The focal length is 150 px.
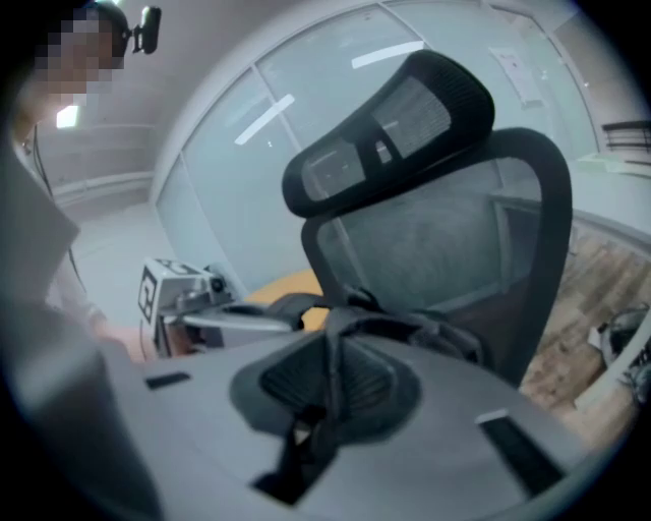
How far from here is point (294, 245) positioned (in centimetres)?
104.2

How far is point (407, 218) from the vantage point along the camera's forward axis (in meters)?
0.25

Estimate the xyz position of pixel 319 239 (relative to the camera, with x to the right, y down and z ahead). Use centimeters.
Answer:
(-2.1, -4.7, 41.4)

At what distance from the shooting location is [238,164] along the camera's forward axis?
935mm

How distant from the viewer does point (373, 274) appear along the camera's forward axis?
330 mm

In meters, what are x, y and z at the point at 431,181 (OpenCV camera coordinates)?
(0.163, -0.118, 0.200)

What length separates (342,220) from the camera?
34.7cm

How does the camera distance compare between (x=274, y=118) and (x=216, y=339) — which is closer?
(x=216, y=339)

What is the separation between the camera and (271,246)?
3.592 ft

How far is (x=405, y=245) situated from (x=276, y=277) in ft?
3.57

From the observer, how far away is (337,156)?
0.849 feet

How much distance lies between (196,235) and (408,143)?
187.1 centimetres

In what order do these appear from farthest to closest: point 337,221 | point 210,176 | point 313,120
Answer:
point 210,176, point 313,120, point 337,221

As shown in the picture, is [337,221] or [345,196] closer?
[345,196]

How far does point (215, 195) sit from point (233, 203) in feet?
0.78

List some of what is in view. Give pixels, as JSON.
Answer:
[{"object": "headrest", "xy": [397, 112]}]

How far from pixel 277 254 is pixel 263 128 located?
35.17 inches

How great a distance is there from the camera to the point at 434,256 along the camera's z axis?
0.24 metres
